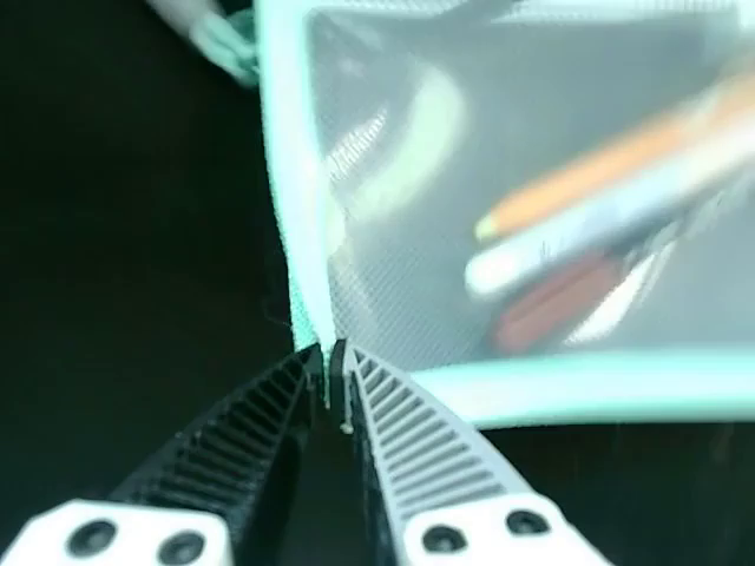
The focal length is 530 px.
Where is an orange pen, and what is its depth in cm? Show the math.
Position in the image: (727, 103)
Opposite edges: (610, 144), (626, 176)
Apparent size = sqrt((626 - 610)^2 + (176 - 144)^2) = 36 px
Physical size ≈ 1.3 cm
Distance from the camera = focal length * physical size / apparent size = 530 * 1.3 / 36 = 19.1 cm
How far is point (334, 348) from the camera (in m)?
0.138
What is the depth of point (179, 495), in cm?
8.4
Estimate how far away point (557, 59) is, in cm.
20.4
